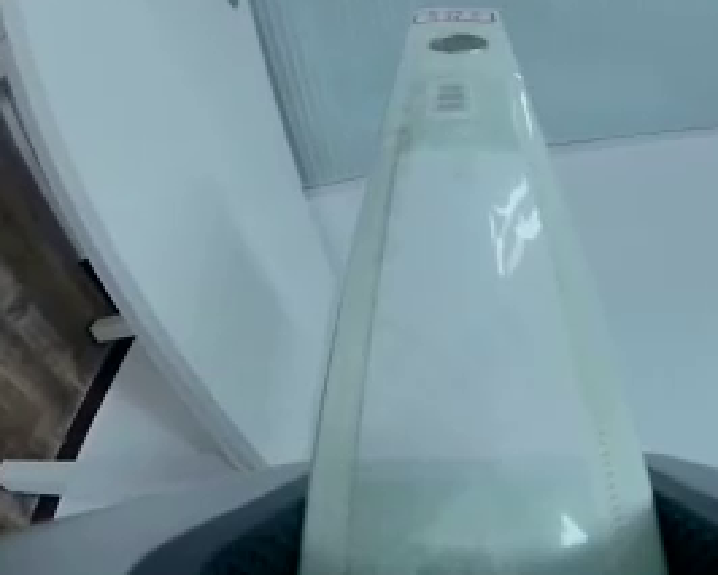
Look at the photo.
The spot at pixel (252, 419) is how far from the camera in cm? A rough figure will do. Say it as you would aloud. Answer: fifty-seven centimetres
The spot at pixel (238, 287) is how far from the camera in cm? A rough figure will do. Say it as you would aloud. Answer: sixty-one centimetres
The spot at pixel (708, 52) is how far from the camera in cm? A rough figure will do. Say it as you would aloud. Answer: sixty-six centimetres
